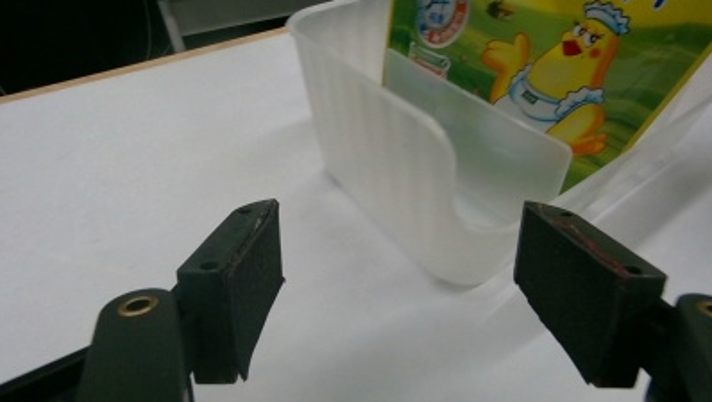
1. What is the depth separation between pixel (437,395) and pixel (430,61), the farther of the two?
~2.4 in
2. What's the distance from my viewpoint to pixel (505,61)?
~7.4 in
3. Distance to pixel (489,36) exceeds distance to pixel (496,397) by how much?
~1.5 in
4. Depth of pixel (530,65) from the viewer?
~7.2 in
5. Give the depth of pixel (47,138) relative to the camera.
~10.9 in
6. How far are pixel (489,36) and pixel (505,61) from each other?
~0.6 in
